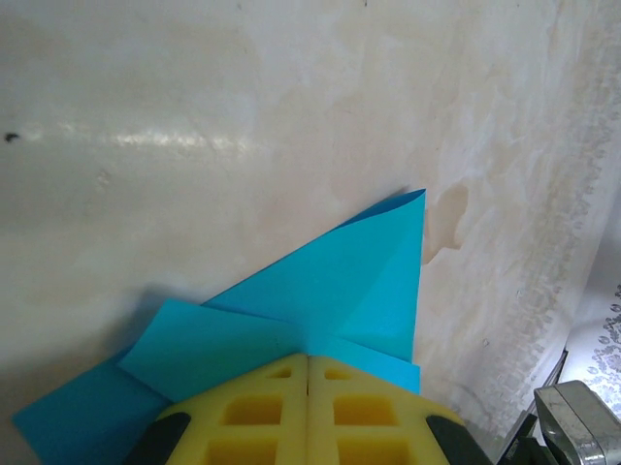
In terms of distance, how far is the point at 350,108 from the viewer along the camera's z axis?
81mm

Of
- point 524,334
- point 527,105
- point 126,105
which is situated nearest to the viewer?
point 126,105

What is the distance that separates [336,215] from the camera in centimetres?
8.8

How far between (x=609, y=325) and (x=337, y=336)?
0.734 m

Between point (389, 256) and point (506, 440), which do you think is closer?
point (389, 256)

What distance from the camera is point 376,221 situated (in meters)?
0.095

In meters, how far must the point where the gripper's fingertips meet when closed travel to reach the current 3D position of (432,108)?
0.079

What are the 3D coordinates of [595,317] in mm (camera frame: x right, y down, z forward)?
(490, 137, 635)

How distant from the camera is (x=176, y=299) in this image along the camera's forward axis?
6.3 centimetres

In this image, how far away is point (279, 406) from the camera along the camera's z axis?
0.072 meters

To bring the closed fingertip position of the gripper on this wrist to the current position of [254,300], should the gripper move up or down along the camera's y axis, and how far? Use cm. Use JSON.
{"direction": "up", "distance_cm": 2.2}

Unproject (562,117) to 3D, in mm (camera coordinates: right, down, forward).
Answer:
(143, -66, 210)

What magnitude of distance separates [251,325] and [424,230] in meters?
0.071

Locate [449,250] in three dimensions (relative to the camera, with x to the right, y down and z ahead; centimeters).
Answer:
(5.5, 0.6, 14.3)

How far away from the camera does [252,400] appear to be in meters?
0.072

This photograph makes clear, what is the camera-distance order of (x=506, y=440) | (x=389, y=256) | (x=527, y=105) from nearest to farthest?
(x=389, y=256)
(x=527, y=105)
(x=506, y=440)

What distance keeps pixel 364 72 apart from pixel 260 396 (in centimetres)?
6.9

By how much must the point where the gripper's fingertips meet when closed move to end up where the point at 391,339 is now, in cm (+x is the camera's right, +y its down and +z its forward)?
(2.5, -0.3, 2.0)

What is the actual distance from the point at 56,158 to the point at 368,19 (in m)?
0.064

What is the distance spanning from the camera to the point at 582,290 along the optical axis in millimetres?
579

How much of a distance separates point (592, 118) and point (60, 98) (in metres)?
0.335

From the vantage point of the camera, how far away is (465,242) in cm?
15.3

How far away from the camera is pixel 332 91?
2.99 inches

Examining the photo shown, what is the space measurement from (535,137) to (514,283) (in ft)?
0.313

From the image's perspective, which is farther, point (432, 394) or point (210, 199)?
point (432, 394)

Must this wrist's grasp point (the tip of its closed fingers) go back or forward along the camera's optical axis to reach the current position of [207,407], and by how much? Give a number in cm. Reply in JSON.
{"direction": "back", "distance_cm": 2.7}

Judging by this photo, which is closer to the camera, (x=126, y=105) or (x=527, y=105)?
(x=126, y=105)
